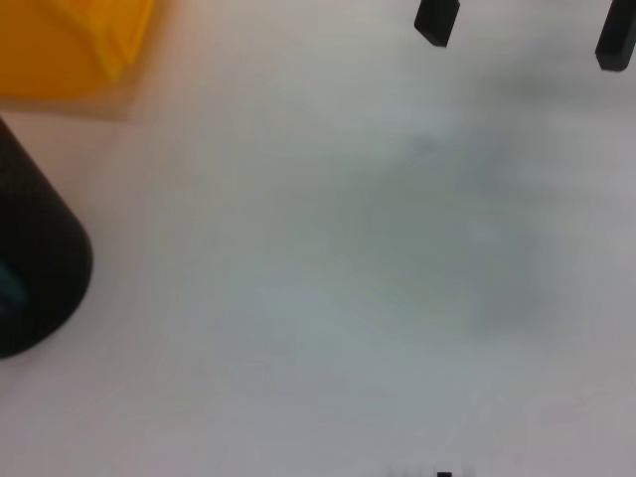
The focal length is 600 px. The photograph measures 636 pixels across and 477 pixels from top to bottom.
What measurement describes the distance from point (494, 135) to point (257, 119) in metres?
0.117

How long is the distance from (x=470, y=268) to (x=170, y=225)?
136 mm

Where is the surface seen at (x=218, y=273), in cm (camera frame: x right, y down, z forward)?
(-4.1, 1.5, 26.7)

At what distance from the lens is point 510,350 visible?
244mm

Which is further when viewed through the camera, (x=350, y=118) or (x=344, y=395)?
(x=350, y=118)

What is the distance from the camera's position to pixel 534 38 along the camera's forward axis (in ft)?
1.060

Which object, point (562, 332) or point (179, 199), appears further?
point (179, 199)

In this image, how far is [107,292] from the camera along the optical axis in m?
0.266

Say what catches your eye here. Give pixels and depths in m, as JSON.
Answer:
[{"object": "yellow bin", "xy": [71, 45], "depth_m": 0.270}, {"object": "black pen holder", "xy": [35, 258], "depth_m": 0.228}]

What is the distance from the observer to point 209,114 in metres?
0.310

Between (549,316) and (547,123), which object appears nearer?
(549,316)

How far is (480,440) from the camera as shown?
0.229m

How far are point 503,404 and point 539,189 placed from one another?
10.2 centimetres

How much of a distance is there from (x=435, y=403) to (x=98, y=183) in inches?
7.28

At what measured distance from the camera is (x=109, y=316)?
261mm

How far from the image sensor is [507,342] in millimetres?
246

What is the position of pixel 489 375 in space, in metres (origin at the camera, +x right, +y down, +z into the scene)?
(0.070, 0.053, 0.240)

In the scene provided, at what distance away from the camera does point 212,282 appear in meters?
0.265
